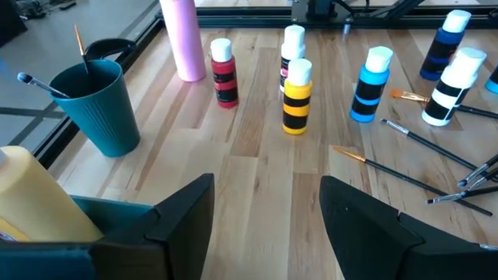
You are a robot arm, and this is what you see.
Question: The pink bottle seen at (178, 6) is not as close as the teal cup to which side edge of the photo, left or right?
A: right
B: left
Answer: B

Question: If this photo were mirrored left to right, would the teal cup end up on the right half?
A: no
B: yes
Answer: B

Question: Measuring the pink bottle seen at (178, 6)'s sideways offset from the gripper along the camera's left-to-right axis, is it negative or positive?
A: negative
B: positive
Answer: A

